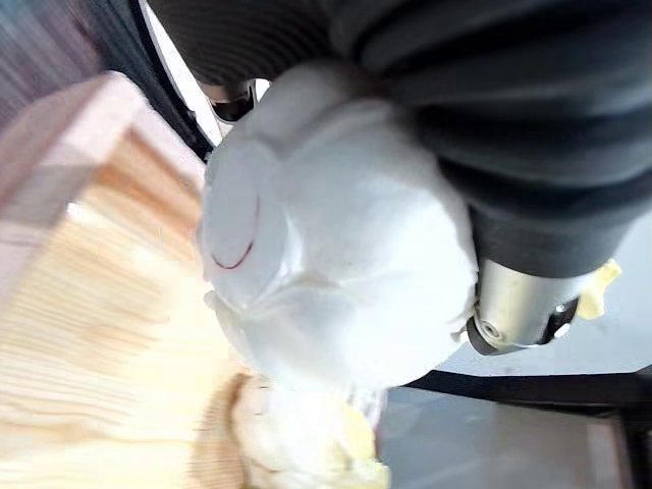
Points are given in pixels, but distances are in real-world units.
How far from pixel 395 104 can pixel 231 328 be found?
0.072 m

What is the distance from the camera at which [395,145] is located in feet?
0.200

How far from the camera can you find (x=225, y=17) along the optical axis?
6.6 centimetres

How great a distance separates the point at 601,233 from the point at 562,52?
3.5 centimetres

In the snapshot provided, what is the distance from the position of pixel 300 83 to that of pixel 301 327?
57mm

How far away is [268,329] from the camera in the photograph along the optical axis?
8.1 cm

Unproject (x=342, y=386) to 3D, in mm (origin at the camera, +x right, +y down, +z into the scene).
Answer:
(2, 37, 85)

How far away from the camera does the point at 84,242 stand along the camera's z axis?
14.4 cm

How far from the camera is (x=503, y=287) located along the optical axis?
73 millimetres

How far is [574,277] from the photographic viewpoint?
0.067 m

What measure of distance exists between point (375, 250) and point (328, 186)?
0.053 ft

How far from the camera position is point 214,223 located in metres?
0.089

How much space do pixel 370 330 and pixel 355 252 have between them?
2.1 cm

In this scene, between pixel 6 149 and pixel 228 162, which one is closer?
pixel 228 162

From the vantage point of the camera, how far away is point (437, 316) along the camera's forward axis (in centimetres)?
7.9

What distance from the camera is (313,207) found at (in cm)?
6.6

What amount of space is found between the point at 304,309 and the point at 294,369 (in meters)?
0.019

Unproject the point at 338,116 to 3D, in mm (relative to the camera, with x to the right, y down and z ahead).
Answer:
(1, -28, 63)

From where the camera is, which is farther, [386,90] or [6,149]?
[6,149]

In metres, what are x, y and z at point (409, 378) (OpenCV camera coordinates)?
(0.022, 0.038, 0.093)
